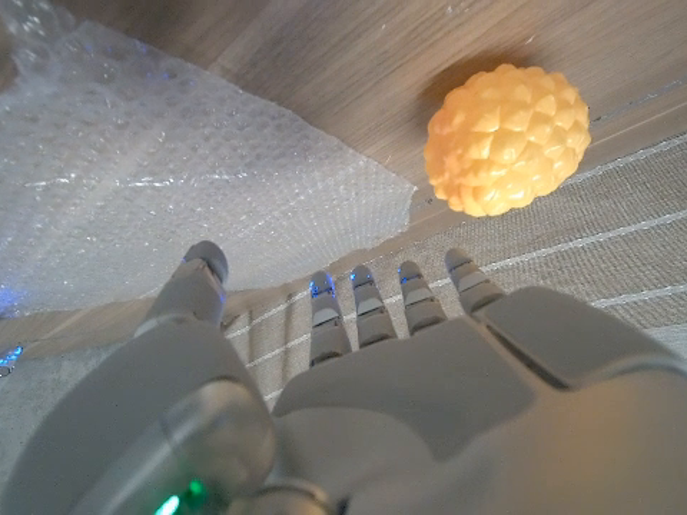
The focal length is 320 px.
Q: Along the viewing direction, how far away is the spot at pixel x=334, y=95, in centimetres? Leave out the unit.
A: 19.1
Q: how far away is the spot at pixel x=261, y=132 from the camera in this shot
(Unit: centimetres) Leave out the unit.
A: 20.1
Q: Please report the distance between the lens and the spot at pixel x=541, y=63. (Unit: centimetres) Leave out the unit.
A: 22.2
